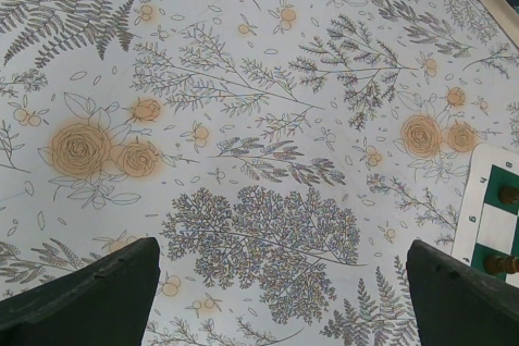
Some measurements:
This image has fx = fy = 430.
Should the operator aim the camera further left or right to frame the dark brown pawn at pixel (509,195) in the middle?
right
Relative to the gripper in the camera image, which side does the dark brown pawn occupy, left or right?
right
